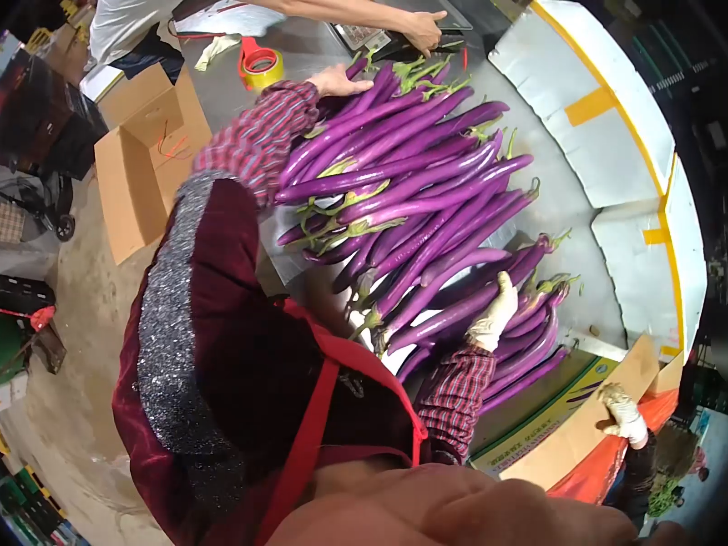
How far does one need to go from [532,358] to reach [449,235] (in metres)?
0.404

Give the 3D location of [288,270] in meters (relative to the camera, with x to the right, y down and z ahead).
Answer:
(-0.154, -0.005, 0.554)

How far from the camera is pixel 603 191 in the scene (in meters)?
0.642

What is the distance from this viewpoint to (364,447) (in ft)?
0.616

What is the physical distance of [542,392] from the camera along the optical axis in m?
0.679

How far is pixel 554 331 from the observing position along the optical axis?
61.0 cm

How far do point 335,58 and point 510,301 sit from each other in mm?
726

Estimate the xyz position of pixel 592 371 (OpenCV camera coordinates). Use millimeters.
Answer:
(758, 322, 647)

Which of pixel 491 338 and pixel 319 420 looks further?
pixel 491 338

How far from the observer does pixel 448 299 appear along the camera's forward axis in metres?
0.578

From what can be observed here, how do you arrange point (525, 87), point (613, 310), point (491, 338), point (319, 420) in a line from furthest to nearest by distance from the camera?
point (613, 310) > point (525, 87) > point (491, 338) > point (319, 420)

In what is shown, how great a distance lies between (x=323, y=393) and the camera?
214 mm

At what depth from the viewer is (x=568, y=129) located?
1.917 ft

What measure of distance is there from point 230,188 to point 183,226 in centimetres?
6.1

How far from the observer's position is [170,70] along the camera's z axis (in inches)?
26.36

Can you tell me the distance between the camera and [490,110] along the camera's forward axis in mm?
518

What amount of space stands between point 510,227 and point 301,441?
2.150 feet

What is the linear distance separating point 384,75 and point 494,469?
977mm

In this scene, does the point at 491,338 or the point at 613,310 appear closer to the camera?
the point at 491,338

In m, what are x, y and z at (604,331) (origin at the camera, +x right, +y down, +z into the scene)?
(0.861, 0.203, 0.705)

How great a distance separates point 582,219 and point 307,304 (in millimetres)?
841

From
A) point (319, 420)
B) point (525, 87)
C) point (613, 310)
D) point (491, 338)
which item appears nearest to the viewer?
point (319, 420)

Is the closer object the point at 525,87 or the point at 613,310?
the point at 525,87
